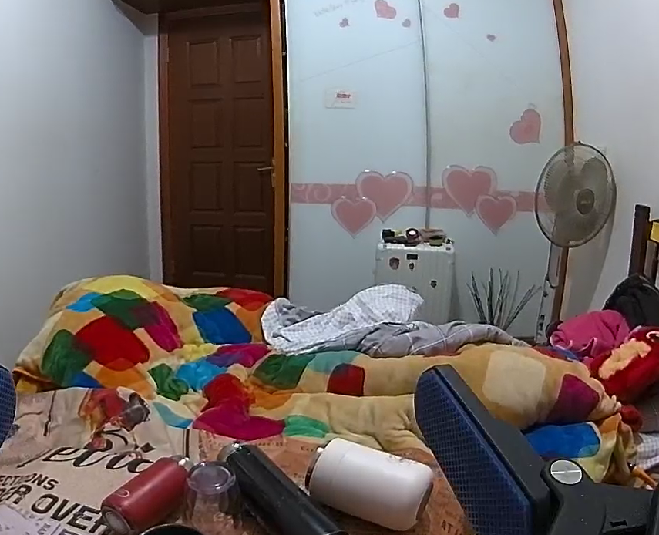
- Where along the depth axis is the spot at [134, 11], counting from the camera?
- 8.7 ft.
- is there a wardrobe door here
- Yes.
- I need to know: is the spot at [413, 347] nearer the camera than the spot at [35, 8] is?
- Yes.
